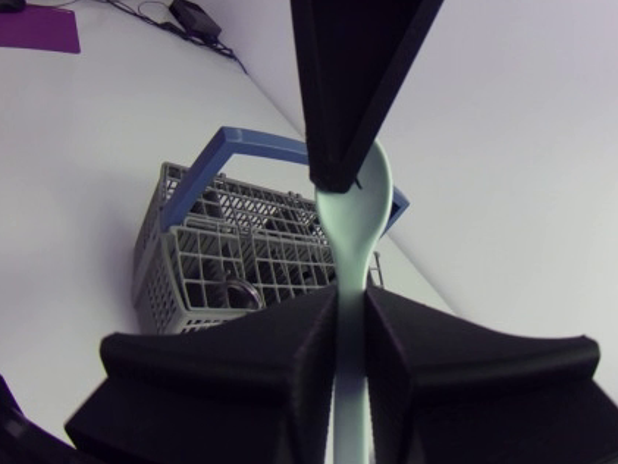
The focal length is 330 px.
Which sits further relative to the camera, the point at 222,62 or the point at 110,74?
the point at 222,62

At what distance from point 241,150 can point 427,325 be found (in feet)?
0.56

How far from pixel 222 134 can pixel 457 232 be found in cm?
62.6

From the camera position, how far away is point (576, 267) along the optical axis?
0.55 meters

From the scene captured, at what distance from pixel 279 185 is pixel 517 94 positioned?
21.02 inches

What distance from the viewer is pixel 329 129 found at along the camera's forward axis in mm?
86

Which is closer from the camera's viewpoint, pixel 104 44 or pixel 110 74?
pixel 110 74

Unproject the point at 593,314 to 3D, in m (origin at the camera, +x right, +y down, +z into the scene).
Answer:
(0.623, 0.207, 0.529)

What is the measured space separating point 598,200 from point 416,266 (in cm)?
45.1

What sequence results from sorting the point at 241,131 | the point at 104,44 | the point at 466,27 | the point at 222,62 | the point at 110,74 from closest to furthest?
1. the point at 241,131
2. the point at 110,74
3. the point at 104,44
4. the point at 466,27
5. the point at 222,62

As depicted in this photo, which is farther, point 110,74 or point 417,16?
point 110,74

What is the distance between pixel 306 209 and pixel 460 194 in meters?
0.44

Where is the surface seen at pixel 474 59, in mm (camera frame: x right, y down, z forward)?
(357, -378, 596)

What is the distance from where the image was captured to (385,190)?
0.10 m

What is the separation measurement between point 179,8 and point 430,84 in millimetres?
889

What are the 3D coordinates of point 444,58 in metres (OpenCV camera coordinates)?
(0.297, -0.392, 0.634)

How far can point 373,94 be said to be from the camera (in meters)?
0.08

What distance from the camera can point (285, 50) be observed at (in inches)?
34.14

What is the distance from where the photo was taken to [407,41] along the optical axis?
0.07 meters

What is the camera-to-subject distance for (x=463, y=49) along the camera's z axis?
605 millimetres

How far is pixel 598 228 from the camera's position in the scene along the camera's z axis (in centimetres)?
50.6

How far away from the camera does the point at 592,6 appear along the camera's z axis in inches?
15.75

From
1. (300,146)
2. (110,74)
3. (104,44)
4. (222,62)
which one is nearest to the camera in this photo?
(300,146)
